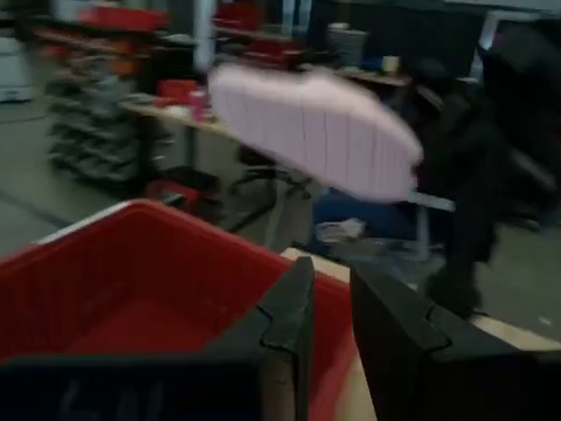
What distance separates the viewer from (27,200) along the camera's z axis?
9.551 ft

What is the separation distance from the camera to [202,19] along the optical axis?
518.3 cm

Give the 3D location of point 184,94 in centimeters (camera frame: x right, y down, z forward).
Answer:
(-69.5, -84.1, 277.8)

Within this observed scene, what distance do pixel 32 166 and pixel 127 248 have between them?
3.45 m

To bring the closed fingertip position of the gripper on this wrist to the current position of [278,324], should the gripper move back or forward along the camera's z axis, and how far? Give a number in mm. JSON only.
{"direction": "back", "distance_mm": 42}

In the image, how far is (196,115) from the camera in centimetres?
248.1

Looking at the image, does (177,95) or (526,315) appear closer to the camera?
(526,315)

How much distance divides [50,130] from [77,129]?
0.35 metres

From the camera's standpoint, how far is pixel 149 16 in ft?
9.20

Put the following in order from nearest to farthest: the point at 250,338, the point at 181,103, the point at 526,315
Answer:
the point at 250,338 → the point at 526,315 → the point at 181,103

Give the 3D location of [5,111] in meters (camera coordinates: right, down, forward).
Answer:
(-3.367, -1.208, 4.764)

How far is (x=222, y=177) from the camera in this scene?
3607mm

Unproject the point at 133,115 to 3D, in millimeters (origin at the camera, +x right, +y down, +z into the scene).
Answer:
(-1123, -731, 2959)

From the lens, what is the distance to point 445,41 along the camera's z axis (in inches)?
173.78

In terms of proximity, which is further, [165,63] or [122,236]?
[165,63]

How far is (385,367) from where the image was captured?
0.08 meters

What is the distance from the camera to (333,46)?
501.2cm

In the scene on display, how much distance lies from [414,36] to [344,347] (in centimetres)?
498.4

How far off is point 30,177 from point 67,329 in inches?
127.71

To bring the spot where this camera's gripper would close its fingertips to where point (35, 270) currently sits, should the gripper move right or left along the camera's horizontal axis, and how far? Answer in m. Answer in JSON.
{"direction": "left", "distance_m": 0.335}

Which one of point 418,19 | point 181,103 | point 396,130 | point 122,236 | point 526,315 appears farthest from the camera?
point 418,19

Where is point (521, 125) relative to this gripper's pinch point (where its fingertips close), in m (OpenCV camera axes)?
(0.203, -0.097, 0.221)

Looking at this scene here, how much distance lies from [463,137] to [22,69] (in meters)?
5.91

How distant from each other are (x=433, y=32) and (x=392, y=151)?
194.97 inches

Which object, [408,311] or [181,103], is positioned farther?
[181,103]

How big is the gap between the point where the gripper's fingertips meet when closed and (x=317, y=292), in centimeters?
46.3

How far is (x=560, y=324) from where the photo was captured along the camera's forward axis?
87.49 inches
